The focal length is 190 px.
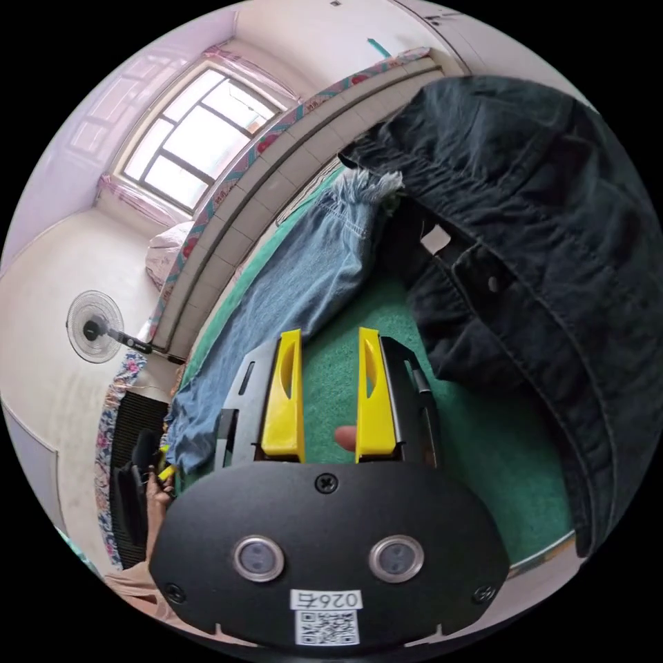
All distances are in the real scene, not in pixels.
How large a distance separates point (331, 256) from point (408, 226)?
0.167m

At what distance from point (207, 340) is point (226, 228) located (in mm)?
988

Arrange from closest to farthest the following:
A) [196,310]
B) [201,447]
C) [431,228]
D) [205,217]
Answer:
[431,228], [201,447], [205,217], [196,310]

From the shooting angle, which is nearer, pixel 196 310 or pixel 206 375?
pixel 206 375

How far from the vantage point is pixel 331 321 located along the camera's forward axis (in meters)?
0.286

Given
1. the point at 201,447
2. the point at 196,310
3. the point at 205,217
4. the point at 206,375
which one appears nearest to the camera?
the point at 201,447

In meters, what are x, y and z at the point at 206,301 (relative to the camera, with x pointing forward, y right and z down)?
(1.536, -1.158, -0.313)

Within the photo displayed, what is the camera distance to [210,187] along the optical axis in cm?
247.9

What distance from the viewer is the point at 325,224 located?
0.366 metres

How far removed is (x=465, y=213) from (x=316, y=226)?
339 mm

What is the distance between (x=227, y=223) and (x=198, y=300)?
0.734 m

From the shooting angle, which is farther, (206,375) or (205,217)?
(205,217)

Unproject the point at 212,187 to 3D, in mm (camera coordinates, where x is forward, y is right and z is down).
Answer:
(2437, -2156, -2627)

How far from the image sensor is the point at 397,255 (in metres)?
0.219

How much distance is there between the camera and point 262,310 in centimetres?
43.1

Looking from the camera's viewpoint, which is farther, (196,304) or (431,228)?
(196,304)

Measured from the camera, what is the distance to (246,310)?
0.495 meters

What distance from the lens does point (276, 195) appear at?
1203mm

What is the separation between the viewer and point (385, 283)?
0.244 meters

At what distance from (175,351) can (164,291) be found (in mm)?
743

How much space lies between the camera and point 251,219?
1.260 metres

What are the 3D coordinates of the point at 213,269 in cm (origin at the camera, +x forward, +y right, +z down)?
(138.8, -100.3, -55.2)

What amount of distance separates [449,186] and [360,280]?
15.4 cm
